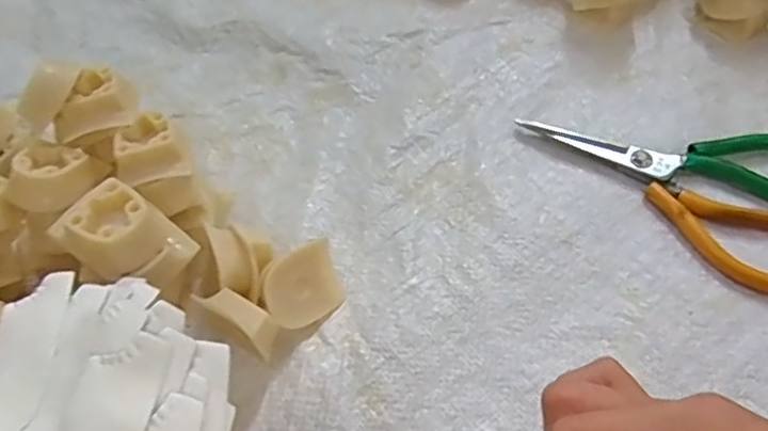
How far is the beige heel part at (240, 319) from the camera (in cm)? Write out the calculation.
Endpoints: (192, 294), (269, 359)
Real span ≈ 5.1 cm
Span in pixels = √((269 − 192)² + (359 − 294)²) = 101 px
Focal length ≈ 650 px
Distance = focal length × real span / span in pixels = 650 × 5.1 / 101 = 32.8 cm
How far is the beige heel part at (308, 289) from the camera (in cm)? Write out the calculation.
Endpoints: (265, 304), (335, 270)
Real span ≈ 4.1 cm
Span in pixels = √((335 − 265)² + (304 − 270)²) = 78 px
Distance = focal length × real span / span in pixels = 650 × 4.1 / 78 = 34.2 cm
